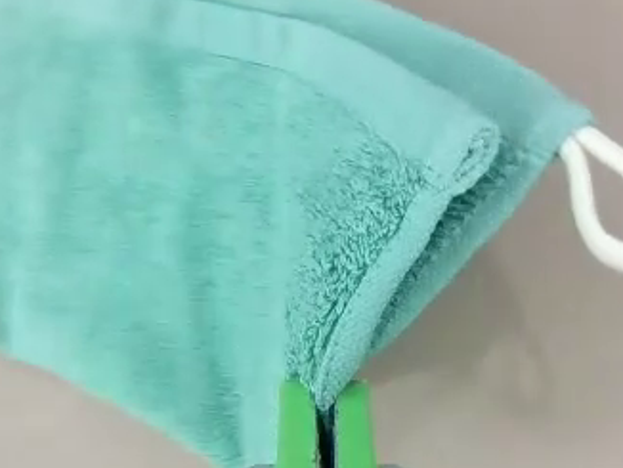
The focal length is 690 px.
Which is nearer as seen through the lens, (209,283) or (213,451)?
(209,283)

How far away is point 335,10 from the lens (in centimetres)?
23.5

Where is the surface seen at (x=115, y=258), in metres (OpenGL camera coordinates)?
(-0.076, -0.009, -0.261)

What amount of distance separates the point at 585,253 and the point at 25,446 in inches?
10.92

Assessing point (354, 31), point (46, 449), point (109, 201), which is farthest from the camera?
point (46, 449)

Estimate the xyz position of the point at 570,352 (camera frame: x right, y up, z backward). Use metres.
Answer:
(0.105, -0.047, -0.263)

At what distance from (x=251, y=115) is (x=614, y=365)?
17.4 cm

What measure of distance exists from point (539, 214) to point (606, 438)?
0.10 m

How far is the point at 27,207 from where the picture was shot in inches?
11.00

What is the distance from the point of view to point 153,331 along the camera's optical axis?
0.849 feet

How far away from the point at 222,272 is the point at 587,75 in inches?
6.03

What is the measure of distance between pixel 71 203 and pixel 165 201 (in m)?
0.05

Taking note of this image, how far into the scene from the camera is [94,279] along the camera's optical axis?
0.893ft

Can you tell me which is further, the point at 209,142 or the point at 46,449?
the point at 46,449

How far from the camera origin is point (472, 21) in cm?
24.3

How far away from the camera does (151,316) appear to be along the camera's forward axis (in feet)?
0.84

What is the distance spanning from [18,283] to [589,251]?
9.42 inches

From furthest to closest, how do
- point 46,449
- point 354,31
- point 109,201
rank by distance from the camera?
point 46,449, point 109,201, point 354,31

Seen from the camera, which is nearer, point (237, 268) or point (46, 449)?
point (237, 268)

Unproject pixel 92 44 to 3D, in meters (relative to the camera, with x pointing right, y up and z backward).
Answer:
(-0.084, 0.073, -0.252)

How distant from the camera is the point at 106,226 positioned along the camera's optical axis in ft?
0.85

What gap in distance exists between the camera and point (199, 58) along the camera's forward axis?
0.776 ft

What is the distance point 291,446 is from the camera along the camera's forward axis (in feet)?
0.41
